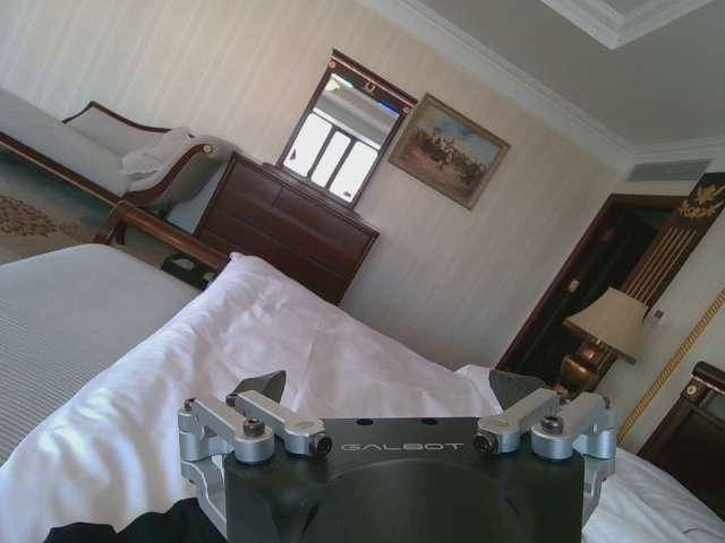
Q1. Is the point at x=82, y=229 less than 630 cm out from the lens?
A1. yes

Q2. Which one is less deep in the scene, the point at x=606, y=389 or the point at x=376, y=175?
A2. In this photo, of the point at x=606, y=389 and the point at x=376, y=175, the one closer to the camera is the point at x=606, y=389.

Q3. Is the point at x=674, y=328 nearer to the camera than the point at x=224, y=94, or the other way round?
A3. Out of the point at x=224, y=94 and the point at x=674, y=328, closest to the camera is the point at x=674, y=328.

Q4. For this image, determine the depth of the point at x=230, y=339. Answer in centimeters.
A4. Relative to the camera, the point at x=230, y=339 sits at a depth of 104 cm.

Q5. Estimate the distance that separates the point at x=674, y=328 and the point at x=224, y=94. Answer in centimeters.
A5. Straight-line distance, the point at x=674, y=328 to the point at x=224, y=94: 335 cm.

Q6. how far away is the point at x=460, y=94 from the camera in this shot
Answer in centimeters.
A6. The point at x=460, y=94 sits 345 cm from the camera.

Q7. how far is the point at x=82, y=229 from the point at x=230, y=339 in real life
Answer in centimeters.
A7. A straight line from the point at x=230, y=339 to the point at x=82, y=229 would be 217 cm long.

